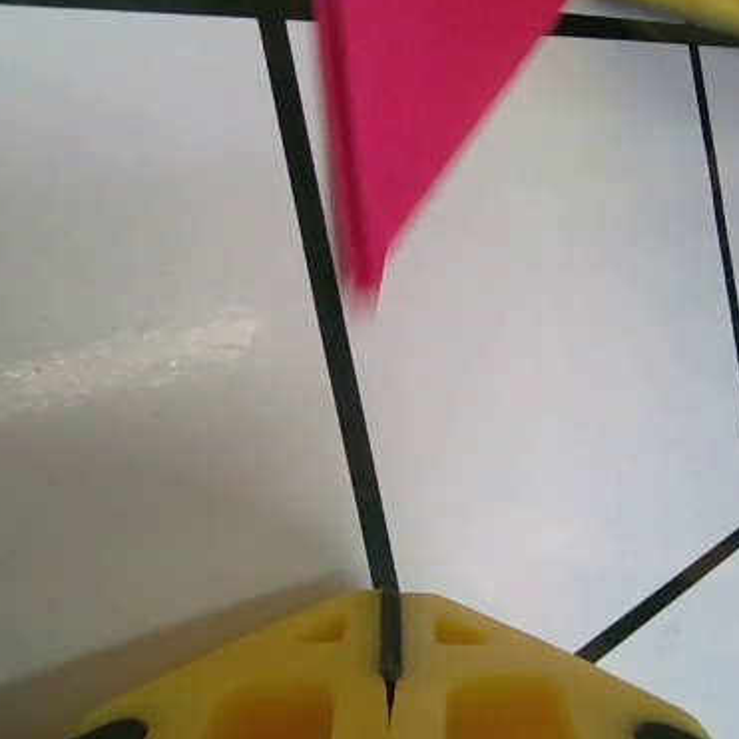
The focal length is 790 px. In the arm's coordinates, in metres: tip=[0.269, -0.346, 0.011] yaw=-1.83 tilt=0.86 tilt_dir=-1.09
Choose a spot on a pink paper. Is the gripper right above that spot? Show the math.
Pink paper: pixel (429, 12)
Going straight down, the gripper lands at: (361, 624)
Error right in the picture: about 0.010 m
Error up in the picture: about 0.081 m
Picture right, in the arm's axes = (cos(yaw), sin(yaw)) = (cos(-1.83), sin(-1.83)) = (-0.256, -0.967)
Picture up, in the arm's axes = (-sin(yaw), cos(yaw)) = (0.967, -0.256)
Move = error right * picture right + error up * picture up = 0.010 * (-0.256, -0.967) + 0.081 * (0.967, -0.256) = (0.076, -0.030) m
New position = tip + move = (0.269, -0.346) + (0.076, -0.030) = (0.345, -0.376) m
Distance to move = sqrt(0.076^2 + (-0.030)^2) = 0.082 m
Lined up (within 0.02 m)? 0.082 >= 0.02, so no
